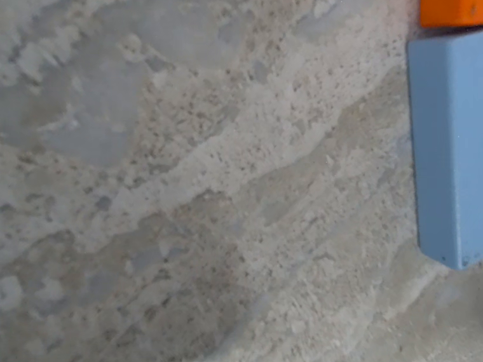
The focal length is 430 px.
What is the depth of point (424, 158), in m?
0.119
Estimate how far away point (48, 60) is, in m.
0.078
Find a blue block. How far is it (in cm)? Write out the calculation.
Location: (467, 70)
Edge pixels: (465, 32), (465, 267)
Size in the image = 267 - 32 = 235 px
Real size: about 6.0 cm
Depth = focal length * real size / size in the image = 430 * 6.0 / 235 = 11.0 cm
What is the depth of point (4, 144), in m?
0.077
